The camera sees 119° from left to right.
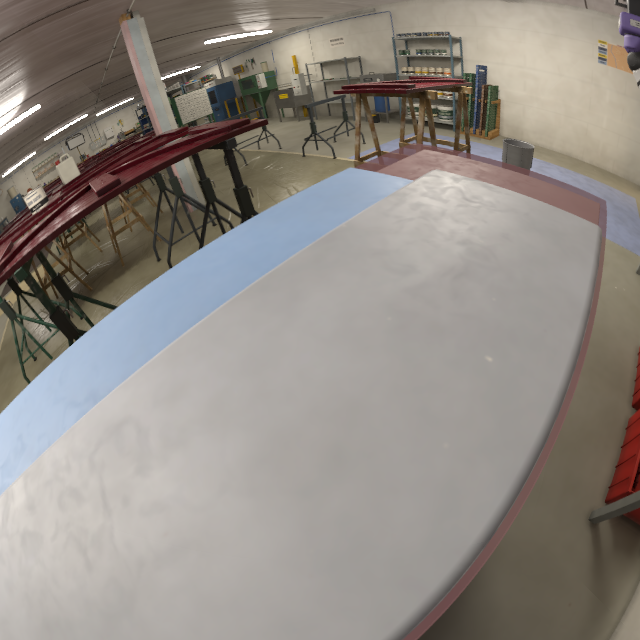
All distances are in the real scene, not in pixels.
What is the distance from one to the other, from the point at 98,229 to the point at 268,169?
2.69 m

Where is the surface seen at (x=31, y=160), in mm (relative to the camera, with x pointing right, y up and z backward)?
(-11258, 6224, -7066)

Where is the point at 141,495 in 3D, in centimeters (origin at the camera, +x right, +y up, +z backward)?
(-10.5, -10.3, -14.0)

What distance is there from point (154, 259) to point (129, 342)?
2547 mm

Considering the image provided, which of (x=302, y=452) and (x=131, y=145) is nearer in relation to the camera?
(x=302, y=452)

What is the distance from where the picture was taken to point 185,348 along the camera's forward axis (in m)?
0.22

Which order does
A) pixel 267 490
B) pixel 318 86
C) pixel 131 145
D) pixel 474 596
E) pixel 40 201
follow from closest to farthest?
pixel 267 490, pixel 474 596, pixel 40 201, pixel 131 145, pixel 318 86

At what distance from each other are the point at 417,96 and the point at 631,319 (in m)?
1.98

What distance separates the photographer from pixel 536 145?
3317 millimetres

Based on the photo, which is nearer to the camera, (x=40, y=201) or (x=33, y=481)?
(x=33, y=481)

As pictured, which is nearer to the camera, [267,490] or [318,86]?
[267,490]

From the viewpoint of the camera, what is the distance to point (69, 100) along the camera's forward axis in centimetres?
336.8

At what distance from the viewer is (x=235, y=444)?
158mm

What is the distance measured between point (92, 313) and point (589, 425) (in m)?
3.26

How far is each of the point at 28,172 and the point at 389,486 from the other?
578.27 inches

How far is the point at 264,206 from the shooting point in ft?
8.83

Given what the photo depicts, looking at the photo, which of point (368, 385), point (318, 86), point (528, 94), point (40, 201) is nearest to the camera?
point (368, 385)

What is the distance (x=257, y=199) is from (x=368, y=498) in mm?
3066

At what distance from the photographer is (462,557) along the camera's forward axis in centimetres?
9.8

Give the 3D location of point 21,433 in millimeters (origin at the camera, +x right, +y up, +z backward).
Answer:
(-336, -128, -213)

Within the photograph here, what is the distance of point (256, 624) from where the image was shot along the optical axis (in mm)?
89

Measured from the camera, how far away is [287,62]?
5.47 meters

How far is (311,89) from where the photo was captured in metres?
5.17
